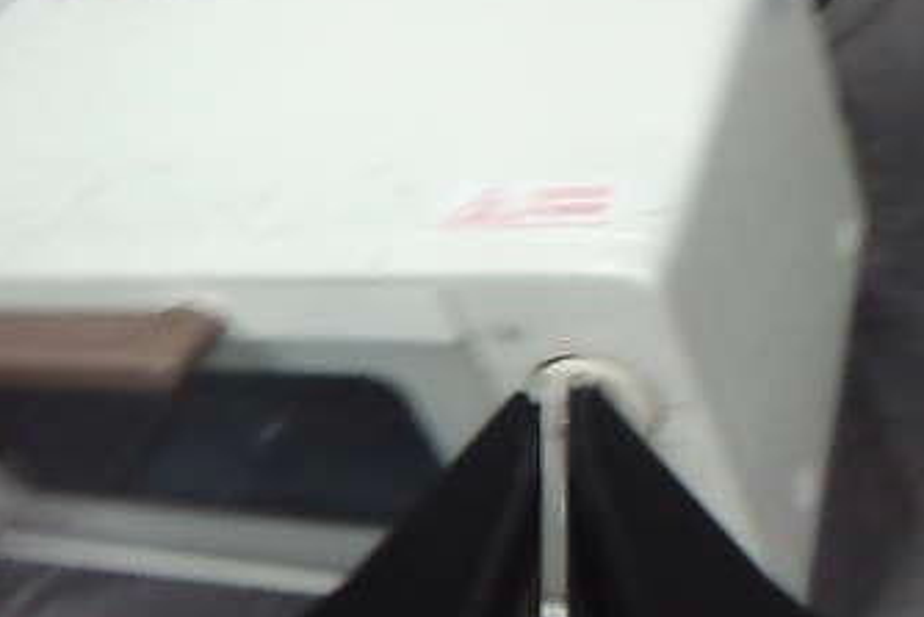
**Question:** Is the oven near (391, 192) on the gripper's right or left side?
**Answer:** Left.

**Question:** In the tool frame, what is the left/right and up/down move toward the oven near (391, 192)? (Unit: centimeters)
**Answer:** 4.7 centimeters to the left, 7.7 centimeters down.

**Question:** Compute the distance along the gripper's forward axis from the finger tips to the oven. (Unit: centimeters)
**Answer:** ~23.1 centimeters.

